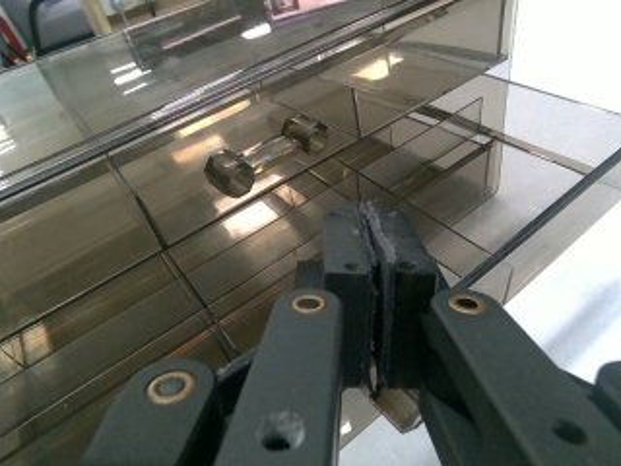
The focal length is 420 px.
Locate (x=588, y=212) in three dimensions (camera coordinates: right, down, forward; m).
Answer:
(0.087, -0.006, 0.130)

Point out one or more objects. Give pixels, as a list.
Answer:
- drawer (548,183)

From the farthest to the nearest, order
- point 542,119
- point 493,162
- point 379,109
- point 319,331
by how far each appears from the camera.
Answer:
point 493,162 → point 542,119 → point 379,109 → point 319,331

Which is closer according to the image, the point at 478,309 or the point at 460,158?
the point at 478,309

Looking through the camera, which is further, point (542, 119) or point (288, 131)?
point (542, 119)

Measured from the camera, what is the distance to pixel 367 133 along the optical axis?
141 mm

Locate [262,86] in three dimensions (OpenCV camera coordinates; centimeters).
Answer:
(-1.3, -4.0, 11.4)

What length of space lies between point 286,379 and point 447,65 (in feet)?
0.437

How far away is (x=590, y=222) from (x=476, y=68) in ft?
0.230

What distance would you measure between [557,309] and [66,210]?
166 mm

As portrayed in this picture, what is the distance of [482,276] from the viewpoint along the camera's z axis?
0.088 meters

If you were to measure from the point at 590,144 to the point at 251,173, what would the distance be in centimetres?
12.4

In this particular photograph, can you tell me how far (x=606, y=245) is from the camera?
17.7 centimetres

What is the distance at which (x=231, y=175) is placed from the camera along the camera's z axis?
0.111 metres

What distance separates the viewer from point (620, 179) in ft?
0.434

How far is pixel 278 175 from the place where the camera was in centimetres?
12.2

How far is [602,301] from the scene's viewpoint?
158mm

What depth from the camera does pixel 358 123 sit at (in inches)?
5.41
